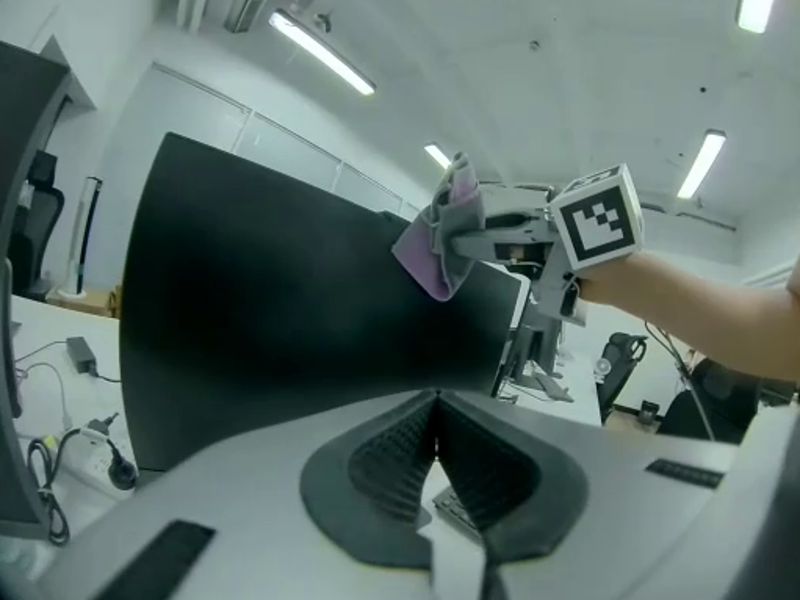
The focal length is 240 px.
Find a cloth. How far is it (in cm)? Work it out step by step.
Location: (454, 213)
Edge pixels: (417, 281), (480, 189)
Span in pixels = sqrt((480 - 417)**2 + (281 - 189)**2) = 112 px
Physical span ~ 12.9 cm
Depth = focal length * physical span / span in pixels = 240 * 12.9 / 112 = 27.6 cm
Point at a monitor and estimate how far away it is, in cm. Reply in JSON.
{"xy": [270, 307], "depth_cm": 18.4}
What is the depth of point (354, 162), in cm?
289.5
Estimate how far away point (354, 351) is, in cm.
24.6
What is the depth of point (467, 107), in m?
2.851
